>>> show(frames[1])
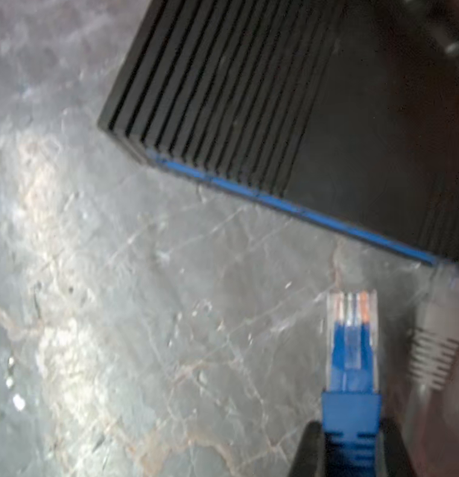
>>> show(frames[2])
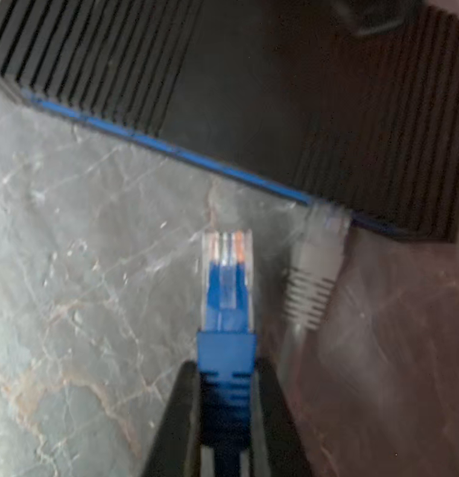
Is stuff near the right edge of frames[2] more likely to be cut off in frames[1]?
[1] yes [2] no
[1] yes
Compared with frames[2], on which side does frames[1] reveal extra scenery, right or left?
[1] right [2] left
[2] left
